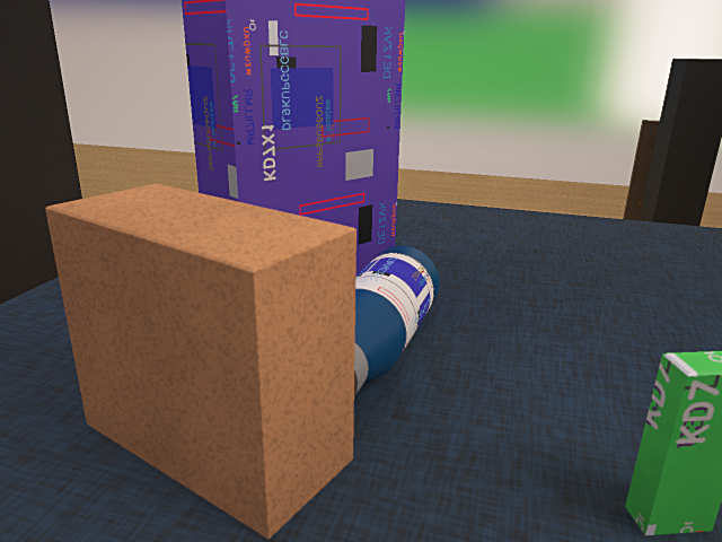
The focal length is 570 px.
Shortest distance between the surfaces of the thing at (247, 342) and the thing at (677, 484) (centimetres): 10.4 centimeters
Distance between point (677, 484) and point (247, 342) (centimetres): 15.1 centimeters
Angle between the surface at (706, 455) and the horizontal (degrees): 90°
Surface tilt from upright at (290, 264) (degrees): 1°
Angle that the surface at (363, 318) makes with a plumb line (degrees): 59°
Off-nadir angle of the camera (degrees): 68°
